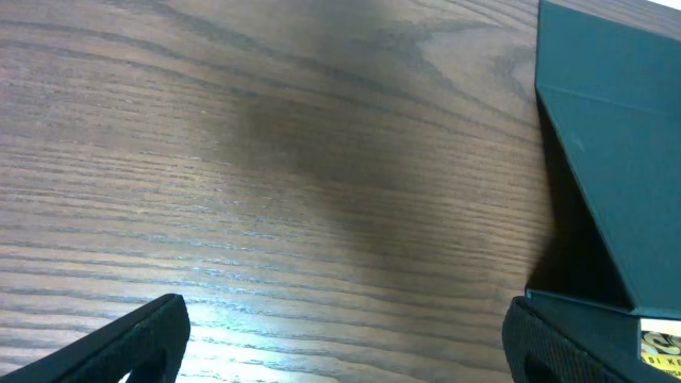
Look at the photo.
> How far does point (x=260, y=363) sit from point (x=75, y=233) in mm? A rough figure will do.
Best guess: 135 millimeters.
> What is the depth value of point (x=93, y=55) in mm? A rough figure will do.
About 212 millimeters from the camera.
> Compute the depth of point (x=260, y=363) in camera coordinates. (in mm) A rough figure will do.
About 217 millimeters.
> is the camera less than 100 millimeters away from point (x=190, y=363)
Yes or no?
No
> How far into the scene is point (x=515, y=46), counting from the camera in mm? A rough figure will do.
Depth: 284 millimeters.
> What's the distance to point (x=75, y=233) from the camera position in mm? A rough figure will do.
I'd say 201 millimeters.
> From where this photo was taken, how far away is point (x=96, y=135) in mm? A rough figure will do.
Maybe 208 millimeters.
